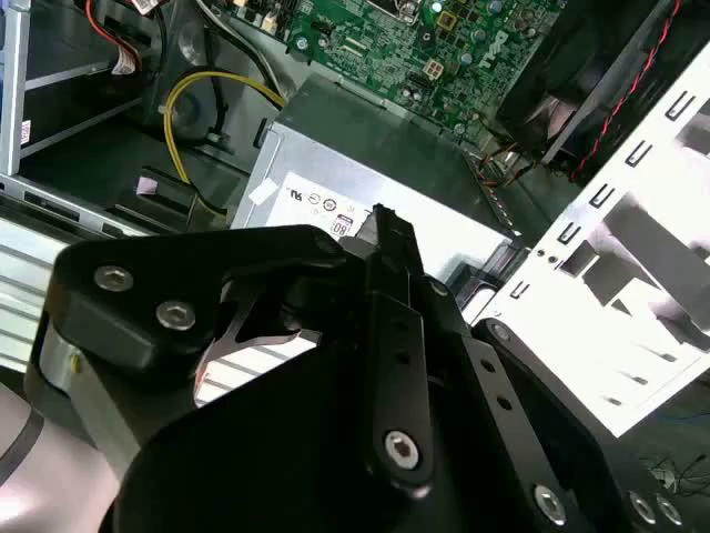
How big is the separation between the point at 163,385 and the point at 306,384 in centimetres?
2.5

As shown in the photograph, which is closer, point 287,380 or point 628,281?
point 287,380

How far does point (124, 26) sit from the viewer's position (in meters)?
0.314

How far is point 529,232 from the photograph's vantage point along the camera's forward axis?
24.1 centimetres

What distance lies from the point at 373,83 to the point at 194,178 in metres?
0.149

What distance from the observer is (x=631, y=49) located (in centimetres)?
17.6

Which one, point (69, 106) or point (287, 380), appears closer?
point (287, 380)

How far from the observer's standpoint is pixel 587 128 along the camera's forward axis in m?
0.195

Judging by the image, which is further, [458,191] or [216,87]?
[216,87]

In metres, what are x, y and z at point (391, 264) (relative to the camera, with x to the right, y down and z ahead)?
(0.011, 0.001, 0.124)

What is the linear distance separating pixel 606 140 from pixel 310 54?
21.1cm

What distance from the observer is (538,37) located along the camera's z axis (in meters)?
0.302

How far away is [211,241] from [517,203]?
22.2 cm

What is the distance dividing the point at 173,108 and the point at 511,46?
0.260 meters

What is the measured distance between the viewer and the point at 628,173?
19.0 cm

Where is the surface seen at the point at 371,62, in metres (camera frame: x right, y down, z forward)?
(0.013, -0.144, 0.316)

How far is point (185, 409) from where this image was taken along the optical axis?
2.91 inches

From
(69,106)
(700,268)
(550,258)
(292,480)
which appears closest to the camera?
(292,480)

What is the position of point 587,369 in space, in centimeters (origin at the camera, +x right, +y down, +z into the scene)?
(26.0, 11.8, 48.4)

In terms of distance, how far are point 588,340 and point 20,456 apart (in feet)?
1.789

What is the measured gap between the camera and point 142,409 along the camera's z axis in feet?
0.231

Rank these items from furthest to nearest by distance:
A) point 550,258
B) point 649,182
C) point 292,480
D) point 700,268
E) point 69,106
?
point 649,182 > point 700,268 > point 69,106 > point 550,258 > point 292,480

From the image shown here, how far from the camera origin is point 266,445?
6.5 centimetres
